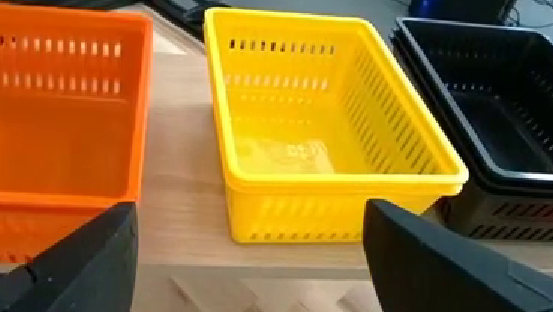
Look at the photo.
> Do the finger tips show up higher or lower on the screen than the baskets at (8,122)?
Lower.
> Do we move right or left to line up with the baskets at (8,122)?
Left.
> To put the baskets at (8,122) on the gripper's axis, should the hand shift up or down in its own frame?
Down.
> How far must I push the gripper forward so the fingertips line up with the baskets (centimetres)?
18.7 centimeters.
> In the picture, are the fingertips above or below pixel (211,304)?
Above.
